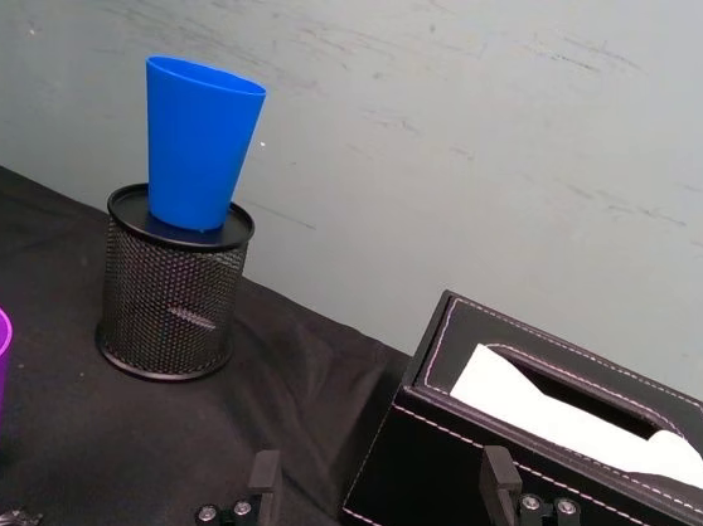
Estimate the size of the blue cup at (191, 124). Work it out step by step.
True span ≈ 9.3 cm
Endpoints: (160, 220), (210, 66)
Span in pixels = √((210 − 160)² + (220 − 66)²) = 162 px
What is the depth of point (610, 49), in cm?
53.4
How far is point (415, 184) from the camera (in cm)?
65.5
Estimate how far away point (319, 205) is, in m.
0.71
